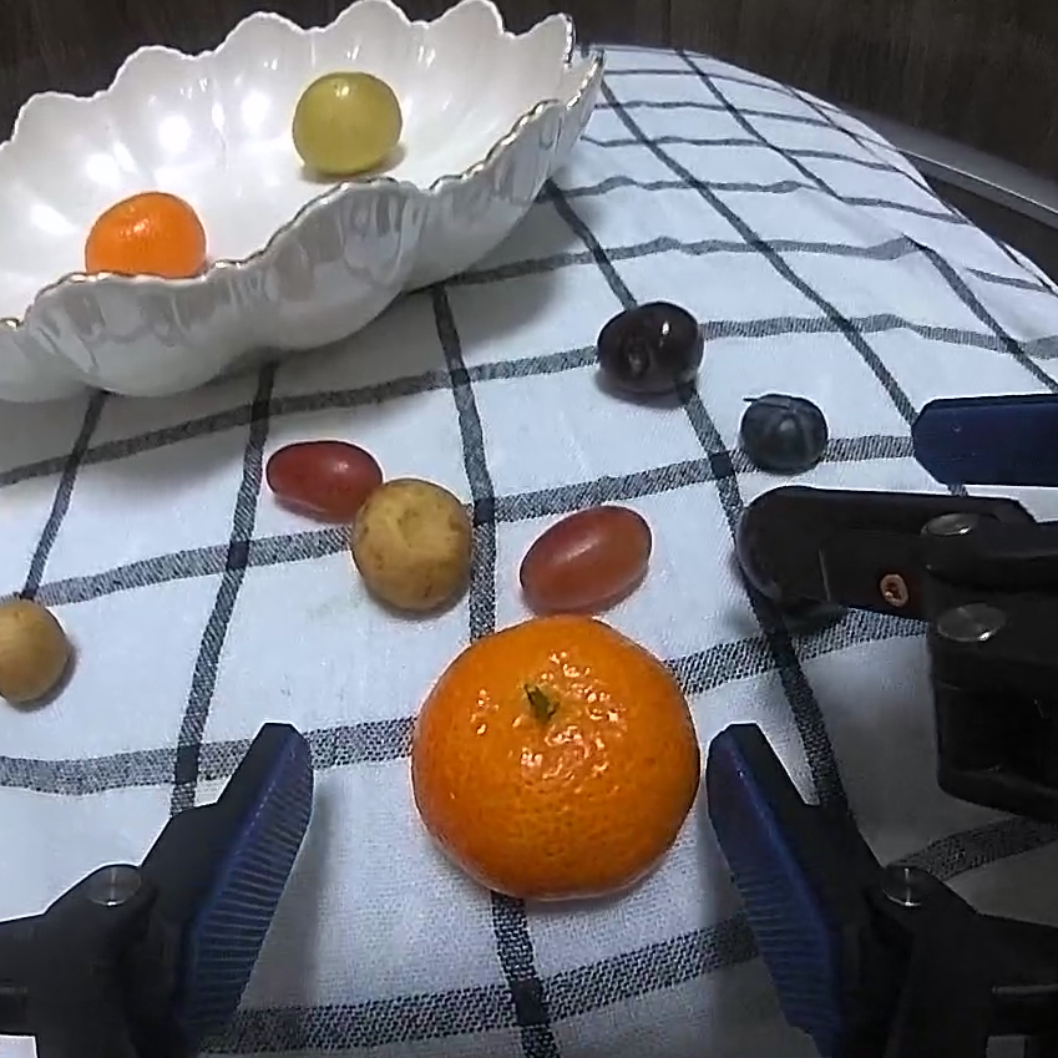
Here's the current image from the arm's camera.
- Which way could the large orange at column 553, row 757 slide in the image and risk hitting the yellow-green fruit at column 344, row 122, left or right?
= left
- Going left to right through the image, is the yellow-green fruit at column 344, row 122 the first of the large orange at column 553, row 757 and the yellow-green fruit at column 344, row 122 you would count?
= yes
